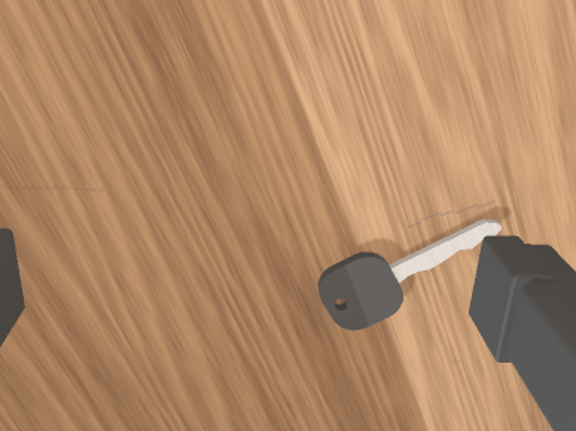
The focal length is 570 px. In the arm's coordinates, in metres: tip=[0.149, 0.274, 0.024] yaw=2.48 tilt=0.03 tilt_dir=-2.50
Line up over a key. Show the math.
Key: pixel (383, 280)
Spot straight below the gripper: (248, 210)
Gap right in the image ≈ 0.039 m
Gap up in the image ≈ -0.019 m
Image right, in the arm's axes = (cos(yaw), sin(yaw)) = (cos(2.48), sin(2.48)) = (-0.789, 0.614)
Image up, in the arm's axes = (-sin(yaw), cos(yaw)) = (-0.614, -0.789)
Move = gap right × image right + gap up × image up = 0.039 × (-0.789, 0.614) + (-0.019) × (-0.614, -0.789) = (-0.019, 0.039) m
Goal = tip + move = (0.149, 0.274) + (-0.019, 0.039) = (0.130, 0.313) m
Distance to move = √((-0.019)² + 0.039²) = 0.043 m
Lined up before moving (within 0.02 m)? 0.043 ≥ 0.02, so no
